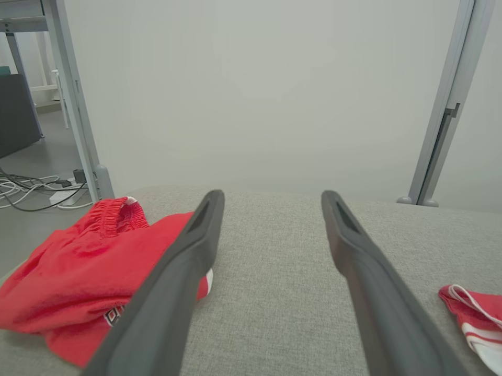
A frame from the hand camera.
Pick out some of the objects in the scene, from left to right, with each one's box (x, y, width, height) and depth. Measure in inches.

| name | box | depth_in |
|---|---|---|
| white power strip | [49, 189, 38, 17] | 42.5 |
| black power adapter | [73, 169, 13, 15] | 45.5 |

